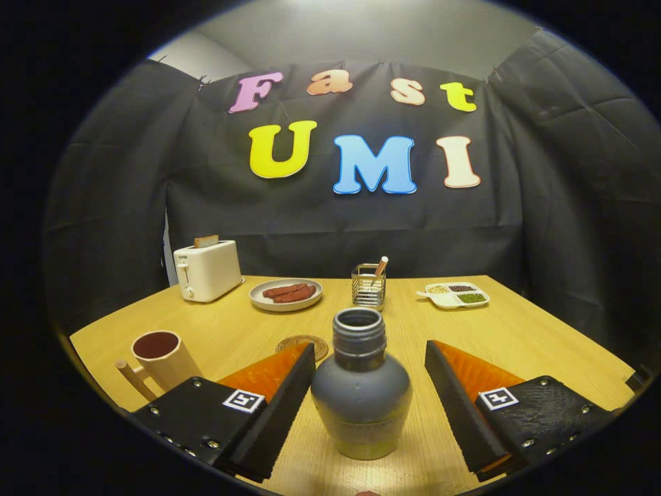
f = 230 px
What's the camera depth reading for the wooden table at pixel (532, 337)?
A) 12.5 cm B) 23.0 cm
B
How far away does the white toaster at pixel (207, 269) sit from the point where this was shot?
A) 109.9 cm B) 209.8 cm C) 30.2 cm D) 57.6 cm
D
How much distance separates the camera from the grey bottle at pixel (361, 396)?
A) 16.8 cm B) 4.6 cm C) 31.9 cm D) 8.8 cm
D
What distance is there between the grey bottle at pixel (361, 396) and the wooden table at pixel (532, 337)?
A) 50.3 cm B) 25.2 cm C) 35.6 cm
C
